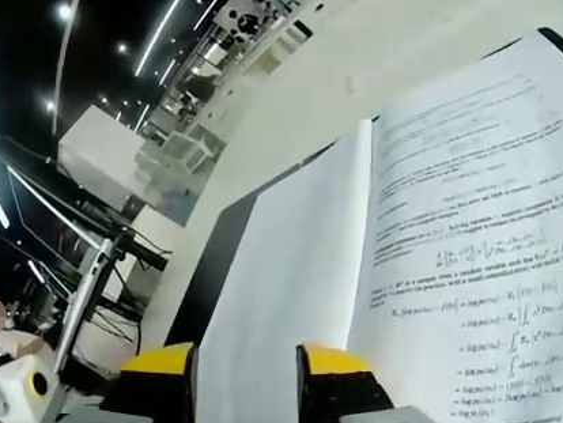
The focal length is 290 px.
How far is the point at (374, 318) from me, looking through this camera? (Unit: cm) 14.4
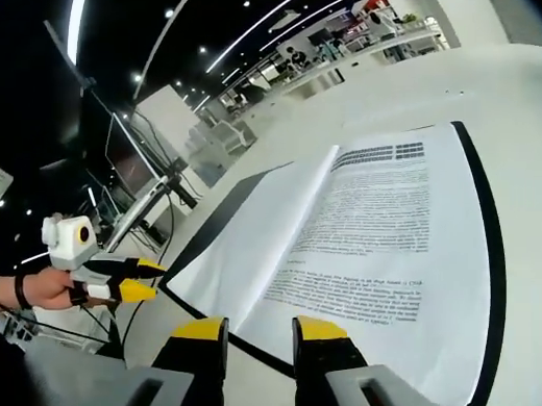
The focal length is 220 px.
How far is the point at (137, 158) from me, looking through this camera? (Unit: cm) 53.1
